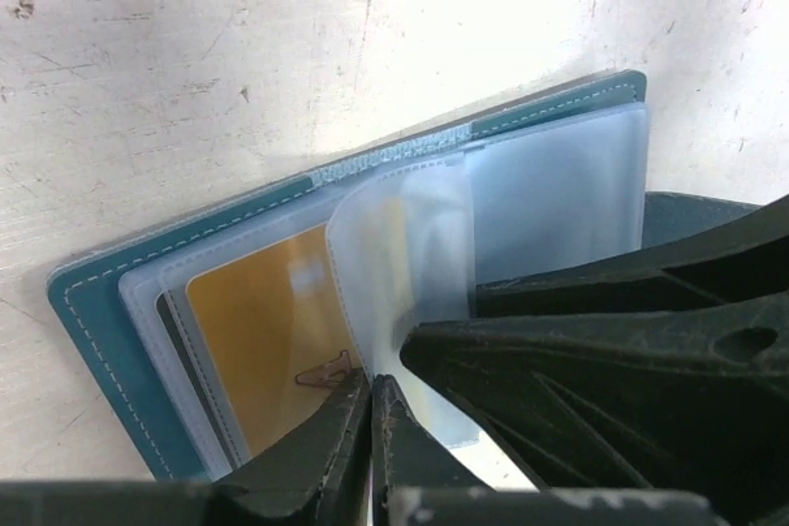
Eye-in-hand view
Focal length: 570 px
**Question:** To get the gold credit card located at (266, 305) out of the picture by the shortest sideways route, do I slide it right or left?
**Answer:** left

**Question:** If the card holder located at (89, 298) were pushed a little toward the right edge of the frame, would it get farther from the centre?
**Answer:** no

